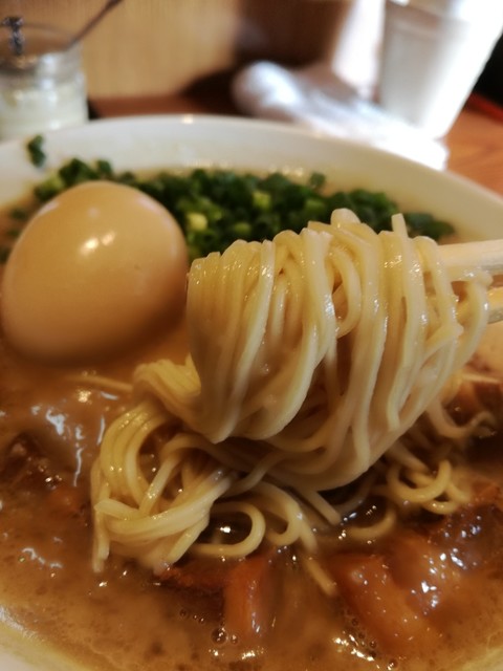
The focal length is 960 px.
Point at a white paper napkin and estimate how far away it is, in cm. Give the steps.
Pixel: (329, 109)
Edge pixels: (237, 76), (446, 153)
Apparent span = √((446 − 237)² + (153 − 76)²) = 223 px
Actual span ≈ 14.0 cm
Depth = focal length × actual span ÷ apparent span = 960 × 14.0 ÷ 223 = 60.3 cm
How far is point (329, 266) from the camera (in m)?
0.331
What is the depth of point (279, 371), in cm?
33.1
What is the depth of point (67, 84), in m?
0.532
